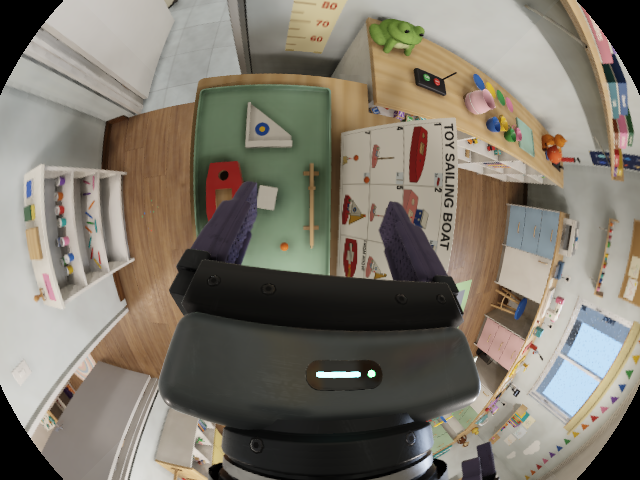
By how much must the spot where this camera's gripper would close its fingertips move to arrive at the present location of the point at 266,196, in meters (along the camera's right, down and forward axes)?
(-0.127, -0.078, 0.327)

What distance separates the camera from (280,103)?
46.3cm

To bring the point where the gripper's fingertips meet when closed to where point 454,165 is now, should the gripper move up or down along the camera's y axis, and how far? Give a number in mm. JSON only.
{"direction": "up", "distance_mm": 117}

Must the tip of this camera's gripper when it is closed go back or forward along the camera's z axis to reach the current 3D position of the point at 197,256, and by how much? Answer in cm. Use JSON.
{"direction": "back", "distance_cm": 7.6}

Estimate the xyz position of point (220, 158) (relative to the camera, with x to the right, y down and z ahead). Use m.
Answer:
(-0.249, -0.204, 0.462)

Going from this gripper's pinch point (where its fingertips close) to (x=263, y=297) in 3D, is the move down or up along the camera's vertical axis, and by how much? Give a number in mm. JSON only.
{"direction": "down", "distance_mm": 41}

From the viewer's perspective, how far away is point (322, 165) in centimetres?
52.4

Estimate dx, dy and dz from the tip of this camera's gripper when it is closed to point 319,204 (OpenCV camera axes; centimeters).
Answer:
(-0.3, -6.8, 39.3)

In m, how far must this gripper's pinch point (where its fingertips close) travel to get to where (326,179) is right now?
0.404

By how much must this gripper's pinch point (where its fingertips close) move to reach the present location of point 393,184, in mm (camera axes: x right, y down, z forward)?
(159, -97, 281)

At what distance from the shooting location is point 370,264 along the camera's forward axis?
50.8 cm

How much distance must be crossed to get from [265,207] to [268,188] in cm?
4.5

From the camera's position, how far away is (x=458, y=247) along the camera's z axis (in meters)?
1.686

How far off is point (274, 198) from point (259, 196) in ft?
0.118

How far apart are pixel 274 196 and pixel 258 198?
38 millimetres

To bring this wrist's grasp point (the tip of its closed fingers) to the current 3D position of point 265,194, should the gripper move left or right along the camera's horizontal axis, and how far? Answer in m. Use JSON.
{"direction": "left", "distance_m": 0.129}

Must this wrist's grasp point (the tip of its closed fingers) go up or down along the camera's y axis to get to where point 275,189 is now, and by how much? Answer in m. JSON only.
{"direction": "up", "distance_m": 0.095}

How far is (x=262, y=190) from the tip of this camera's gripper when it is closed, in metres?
0.362

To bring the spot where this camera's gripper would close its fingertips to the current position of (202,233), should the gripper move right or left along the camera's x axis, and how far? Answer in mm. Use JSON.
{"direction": "left", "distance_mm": 57}

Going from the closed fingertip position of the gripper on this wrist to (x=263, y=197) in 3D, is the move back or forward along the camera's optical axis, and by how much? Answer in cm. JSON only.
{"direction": "forward", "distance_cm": 32.6}
